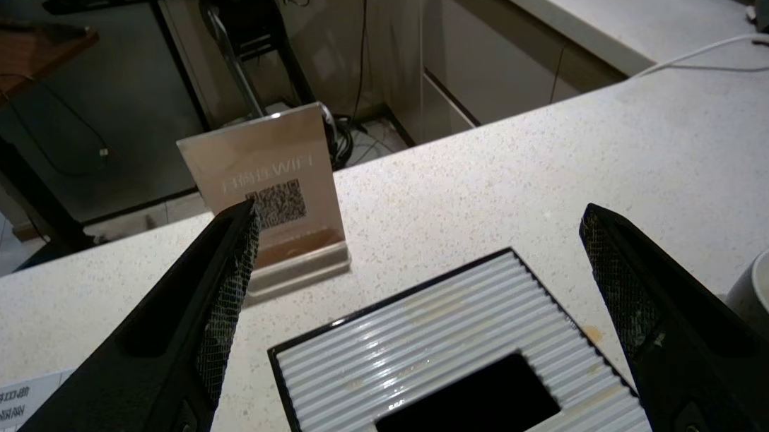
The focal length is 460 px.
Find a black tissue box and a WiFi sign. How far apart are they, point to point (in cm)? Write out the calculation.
Black tissue box: at (468, 376), depth ≈ 19.5 cm
WiFi sign: at (270, 193), depth ≈ 36.9 cm
Offset in the image plane ≈ 15.8 cm
Depth offset = 36.9 − 19.5 = 17.4 cm
Straight-line distance = √(offset in the image plane² + depth offset²) = √(15.8² + 17.4²) = 23.5 cm
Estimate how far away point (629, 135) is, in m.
0.52
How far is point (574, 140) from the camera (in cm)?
52.3
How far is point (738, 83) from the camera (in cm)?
57.2
